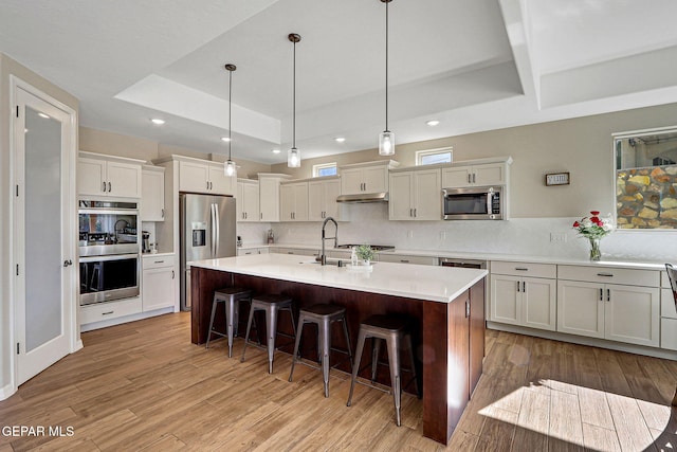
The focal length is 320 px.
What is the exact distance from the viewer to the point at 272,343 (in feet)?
9.23

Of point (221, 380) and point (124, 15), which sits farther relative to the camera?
point (221, 380)

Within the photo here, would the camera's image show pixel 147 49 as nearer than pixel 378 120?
Yes

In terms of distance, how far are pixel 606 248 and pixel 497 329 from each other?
60.9 inches

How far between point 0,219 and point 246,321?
223cm

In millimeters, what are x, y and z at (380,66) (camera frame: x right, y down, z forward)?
(441, -1684, 3361)

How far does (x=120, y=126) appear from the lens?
168 inches

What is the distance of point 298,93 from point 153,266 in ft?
10.3

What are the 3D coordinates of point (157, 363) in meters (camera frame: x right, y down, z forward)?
(-1.71, 1.30, 3.01)

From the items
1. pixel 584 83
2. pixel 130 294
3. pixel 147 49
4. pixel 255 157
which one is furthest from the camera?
pixel 255 157

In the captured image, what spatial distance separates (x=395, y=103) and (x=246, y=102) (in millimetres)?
1997

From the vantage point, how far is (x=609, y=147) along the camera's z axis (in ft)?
12.0

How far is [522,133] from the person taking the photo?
13.7 ft

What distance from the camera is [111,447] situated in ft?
6.16

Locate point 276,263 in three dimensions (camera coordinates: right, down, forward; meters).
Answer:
(-0.66, 0.39, 3.39)

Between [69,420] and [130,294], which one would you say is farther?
[130,294]

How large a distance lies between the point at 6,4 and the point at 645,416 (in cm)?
491

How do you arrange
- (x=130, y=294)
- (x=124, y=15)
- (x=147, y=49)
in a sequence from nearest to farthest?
(x=124, y=15) → (x=147, y=49) → (x=130, y=294)

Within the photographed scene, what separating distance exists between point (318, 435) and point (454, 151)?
407 centimetres

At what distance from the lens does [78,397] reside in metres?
2.43

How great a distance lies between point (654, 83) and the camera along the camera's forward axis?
2938 mm

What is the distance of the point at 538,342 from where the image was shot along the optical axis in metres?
3.56

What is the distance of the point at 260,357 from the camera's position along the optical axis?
123 inches
